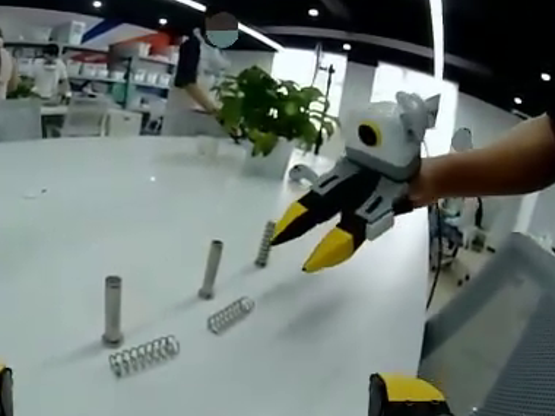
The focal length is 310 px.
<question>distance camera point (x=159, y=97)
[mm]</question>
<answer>4944</answer>
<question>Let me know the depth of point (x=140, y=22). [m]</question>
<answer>4.545</answer>
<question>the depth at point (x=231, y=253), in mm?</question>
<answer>388</answer>
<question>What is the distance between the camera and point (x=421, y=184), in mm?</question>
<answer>315</answer>
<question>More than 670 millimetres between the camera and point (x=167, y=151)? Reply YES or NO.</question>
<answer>YES</answer>
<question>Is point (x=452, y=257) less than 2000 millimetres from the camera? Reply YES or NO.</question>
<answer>NO</answer>
